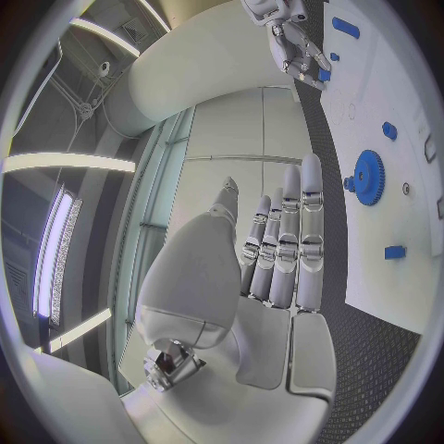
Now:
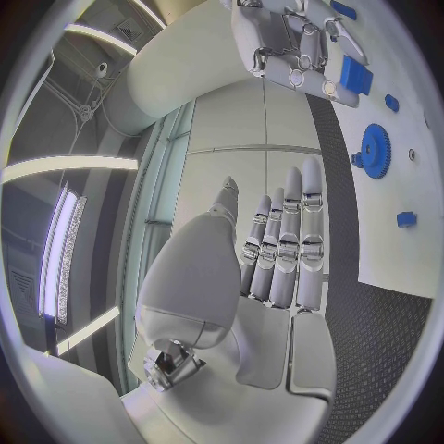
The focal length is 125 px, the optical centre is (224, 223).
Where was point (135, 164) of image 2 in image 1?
[132, 166]
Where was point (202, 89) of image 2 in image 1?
[202, 96]
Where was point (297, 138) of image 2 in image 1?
[294, 150]
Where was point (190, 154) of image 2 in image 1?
[187, 159]
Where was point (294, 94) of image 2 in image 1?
[293, 109]
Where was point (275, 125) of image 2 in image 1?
[272, 136]
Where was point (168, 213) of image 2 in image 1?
[164, 217]
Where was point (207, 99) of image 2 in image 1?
[207, 106]
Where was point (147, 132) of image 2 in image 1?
[146, 135]
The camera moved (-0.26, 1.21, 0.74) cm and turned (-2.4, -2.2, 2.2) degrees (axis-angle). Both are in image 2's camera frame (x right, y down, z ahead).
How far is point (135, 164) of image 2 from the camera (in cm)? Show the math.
Match in image 1: (132, 166)
Lens distortion: too large to triangulate
Depth ≈ 136.8 cm
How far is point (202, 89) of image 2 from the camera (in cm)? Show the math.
Match in image 1: (202, 96)
Lens distortion: too large to triangulate
Depth ≈ 109.7 cm
